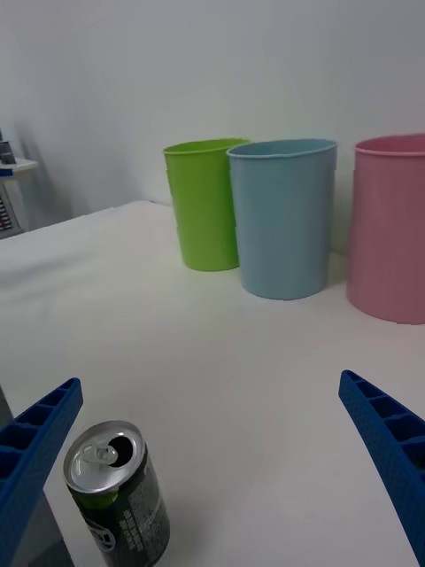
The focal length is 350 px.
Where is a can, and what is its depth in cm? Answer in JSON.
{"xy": [117, 504], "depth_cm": 20.8}
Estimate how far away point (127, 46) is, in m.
0.966
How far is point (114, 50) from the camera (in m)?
1.019
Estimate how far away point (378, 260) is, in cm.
45.3
